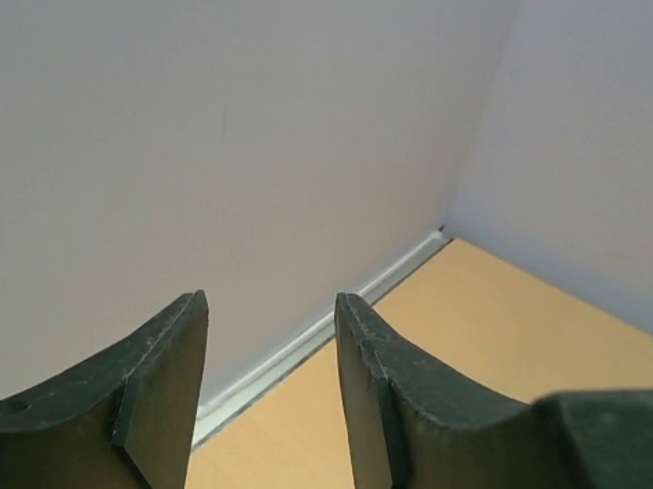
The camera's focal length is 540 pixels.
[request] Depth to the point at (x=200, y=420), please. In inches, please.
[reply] 23.0 inches
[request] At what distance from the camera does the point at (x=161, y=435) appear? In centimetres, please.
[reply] 9.5 centimetres
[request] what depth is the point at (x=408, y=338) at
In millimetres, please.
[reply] 726 millimetres
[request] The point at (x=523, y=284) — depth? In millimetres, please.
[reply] 851 millimetres
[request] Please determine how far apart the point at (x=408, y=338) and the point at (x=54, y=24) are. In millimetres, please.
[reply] 571 millimetres
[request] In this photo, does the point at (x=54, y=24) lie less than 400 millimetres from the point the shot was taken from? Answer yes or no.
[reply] yes
